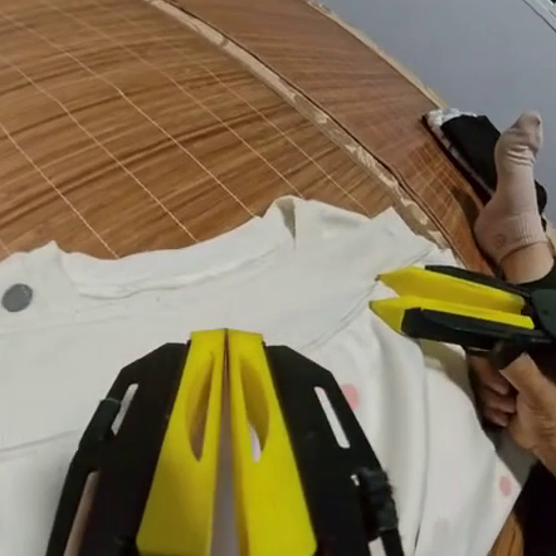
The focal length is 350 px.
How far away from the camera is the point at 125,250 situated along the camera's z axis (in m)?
0.28

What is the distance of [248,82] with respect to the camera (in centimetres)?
54.8

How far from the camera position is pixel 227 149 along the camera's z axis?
422 mm

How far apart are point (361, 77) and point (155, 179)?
2.591 ft

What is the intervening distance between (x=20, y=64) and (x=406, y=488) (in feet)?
2.10

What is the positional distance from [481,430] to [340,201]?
1.093ft

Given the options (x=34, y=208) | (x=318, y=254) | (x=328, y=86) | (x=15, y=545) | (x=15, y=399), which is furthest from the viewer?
(x=328, y=86)

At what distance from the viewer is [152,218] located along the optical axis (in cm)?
31.6

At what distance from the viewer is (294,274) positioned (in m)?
0.33

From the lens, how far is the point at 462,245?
63.6 cm

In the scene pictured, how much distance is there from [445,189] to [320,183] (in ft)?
1.36

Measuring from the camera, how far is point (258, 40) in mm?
690

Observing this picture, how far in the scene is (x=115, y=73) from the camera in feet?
1.33

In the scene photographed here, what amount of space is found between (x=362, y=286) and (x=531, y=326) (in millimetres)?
172

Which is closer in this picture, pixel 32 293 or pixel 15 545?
pixel 15 545

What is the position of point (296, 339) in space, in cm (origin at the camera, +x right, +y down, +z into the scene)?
(1.5, 4.8, 28.3)

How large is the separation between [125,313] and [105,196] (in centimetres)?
12.8

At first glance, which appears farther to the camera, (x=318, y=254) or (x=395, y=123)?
(x=395, y=123)

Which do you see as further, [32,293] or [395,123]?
[395,123]

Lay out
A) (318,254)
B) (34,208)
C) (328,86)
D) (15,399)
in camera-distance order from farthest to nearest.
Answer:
(328,86) → (318,254) → (34,208) → (15,399)

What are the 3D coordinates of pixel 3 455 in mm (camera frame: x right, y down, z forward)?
(-157, 98, 146)

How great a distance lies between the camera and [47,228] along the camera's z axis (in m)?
0.26

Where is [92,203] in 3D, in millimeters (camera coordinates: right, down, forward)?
(-164, -73, 291)
